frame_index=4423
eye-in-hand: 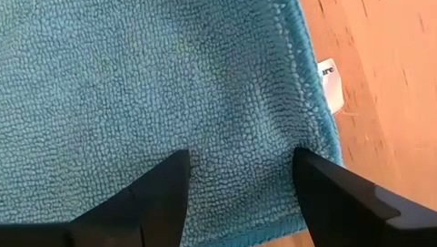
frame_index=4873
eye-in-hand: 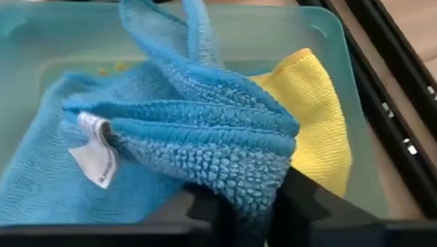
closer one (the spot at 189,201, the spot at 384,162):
the spot at 189,201
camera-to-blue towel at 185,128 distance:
3.3 inches
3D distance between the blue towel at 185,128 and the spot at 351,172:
8.6 inches
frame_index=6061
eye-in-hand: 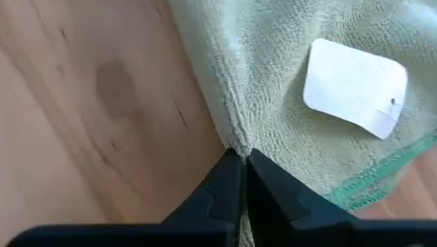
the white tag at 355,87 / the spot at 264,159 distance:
2.5 inches
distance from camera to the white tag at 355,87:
5.1 inches
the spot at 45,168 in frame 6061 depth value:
4.6 inches
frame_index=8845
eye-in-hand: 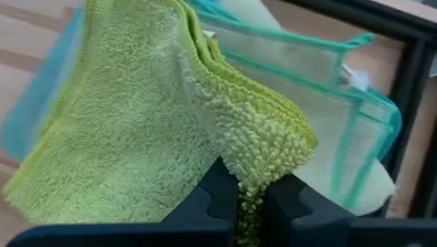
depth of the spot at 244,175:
3.3 inches
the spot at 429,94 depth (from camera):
11.4 inches
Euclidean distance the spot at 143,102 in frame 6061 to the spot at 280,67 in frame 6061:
2.4 inches
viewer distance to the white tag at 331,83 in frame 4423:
4.2 inches
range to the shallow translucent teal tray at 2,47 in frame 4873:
9.5 inches
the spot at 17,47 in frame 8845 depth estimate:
10.9 inches
